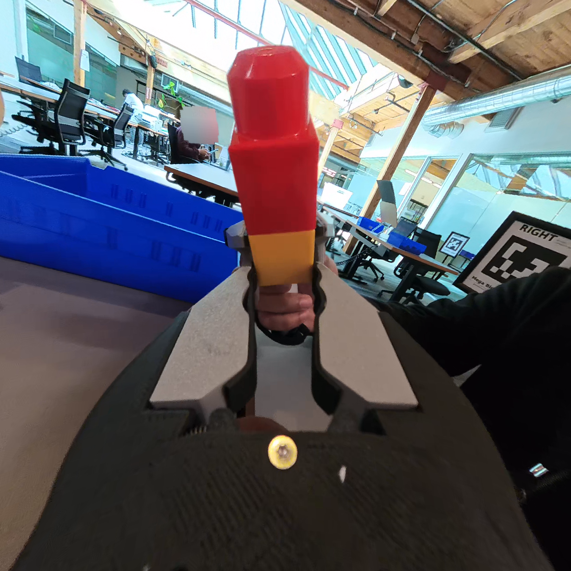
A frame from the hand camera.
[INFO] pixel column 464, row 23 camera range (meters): 2.99
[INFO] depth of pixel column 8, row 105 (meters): 3.42
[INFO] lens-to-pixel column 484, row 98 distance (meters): 3.21
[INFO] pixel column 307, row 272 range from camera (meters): 0.13
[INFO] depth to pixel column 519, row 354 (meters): 0.34
